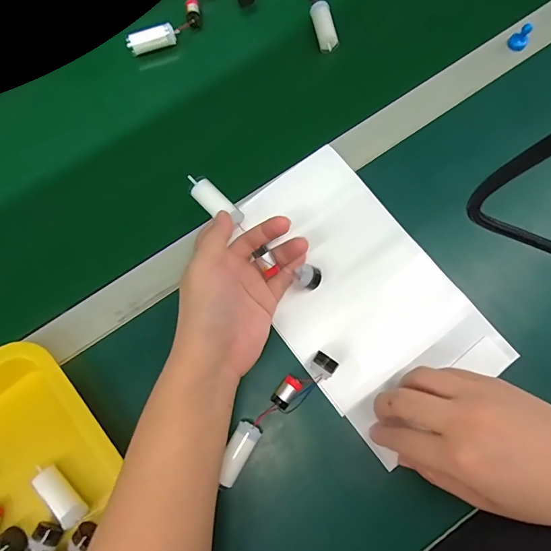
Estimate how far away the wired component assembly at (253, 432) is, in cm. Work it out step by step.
Edge pixels: (330, 356), (219, 481)
Physical span ~ 14.0 cm
Span in the image = sqrt((330 - 219)**2 + (481 - 356)**2) = 167 px
Focal length ~ 400 px
Depth = focal length * physical span / span in the image = 400 * 14.0 / 167 = 33.5 cm
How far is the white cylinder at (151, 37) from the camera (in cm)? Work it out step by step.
Edge pixels: (126, 46), (175, 32)
Physical span ~ 5.6 cm
Span in the image = sqrt((175 - 126)**2 + (46 - 32)**2) = 51 px
Depth = focal length * physical span / span in the image = 400 * 5.6 / 51 = 43.9 cm
